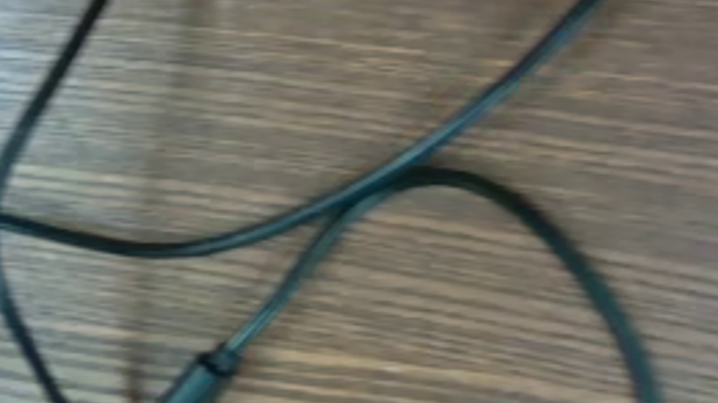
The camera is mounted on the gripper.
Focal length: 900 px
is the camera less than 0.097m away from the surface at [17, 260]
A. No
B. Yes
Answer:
A
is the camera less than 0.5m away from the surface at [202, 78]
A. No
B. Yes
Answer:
B
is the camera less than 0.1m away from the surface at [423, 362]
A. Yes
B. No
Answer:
B
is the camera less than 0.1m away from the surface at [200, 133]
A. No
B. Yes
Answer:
A
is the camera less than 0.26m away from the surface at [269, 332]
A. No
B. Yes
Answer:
B
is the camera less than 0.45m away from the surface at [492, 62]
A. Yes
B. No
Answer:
A
